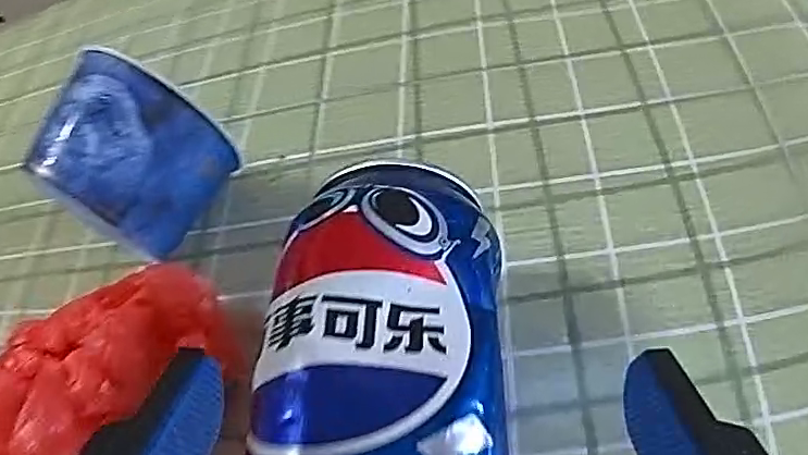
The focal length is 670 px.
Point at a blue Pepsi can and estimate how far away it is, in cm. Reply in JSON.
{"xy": [381, 378], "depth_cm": 13.4}
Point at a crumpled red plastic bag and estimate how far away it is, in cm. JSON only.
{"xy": [77, 378], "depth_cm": 17.4}
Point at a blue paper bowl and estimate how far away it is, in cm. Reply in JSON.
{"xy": [128, 161], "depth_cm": 21.1}
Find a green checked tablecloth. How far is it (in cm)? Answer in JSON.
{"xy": [685, 142], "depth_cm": 24.0}
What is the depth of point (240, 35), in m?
0.362
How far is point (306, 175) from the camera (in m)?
0.274
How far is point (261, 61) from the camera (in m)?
0.339
